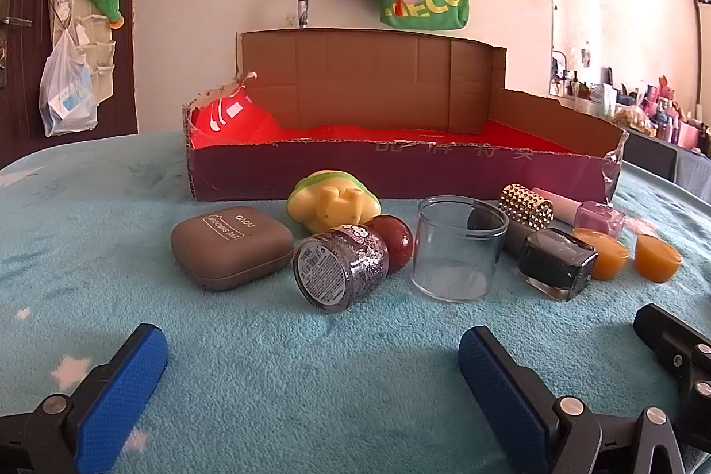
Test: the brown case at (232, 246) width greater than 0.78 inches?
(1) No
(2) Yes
2
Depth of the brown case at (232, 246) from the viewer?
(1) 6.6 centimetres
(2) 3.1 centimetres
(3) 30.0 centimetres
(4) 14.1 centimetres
4
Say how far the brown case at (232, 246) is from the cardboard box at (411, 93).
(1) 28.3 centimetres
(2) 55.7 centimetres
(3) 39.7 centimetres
3
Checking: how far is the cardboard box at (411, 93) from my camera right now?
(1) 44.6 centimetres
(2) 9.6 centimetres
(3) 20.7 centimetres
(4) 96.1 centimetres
1
